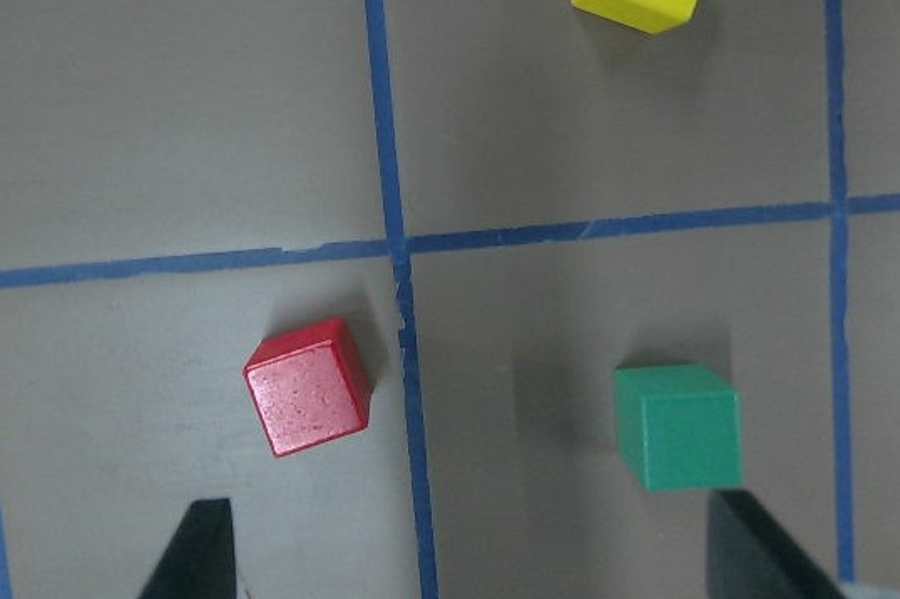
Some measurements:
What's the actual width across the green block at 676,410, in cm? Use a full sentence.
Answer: Side to side, the width of the green block at 676,410 is about 6.2 centimetres.
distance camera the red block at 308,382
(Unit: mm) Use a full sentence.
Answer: The camera is separated from the red block at 308,382 by 376 millimetres.
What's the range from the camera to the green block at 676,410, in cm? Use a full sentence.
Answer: In this image, the depth of the green block at 676,410 is roughly 38.2 centimetres.
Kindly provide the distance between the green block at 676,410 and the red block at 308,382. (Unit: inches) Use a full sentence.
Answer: The estimated distance from the red block at 308,382 to the green block at 676,410 is 7.1 inches.
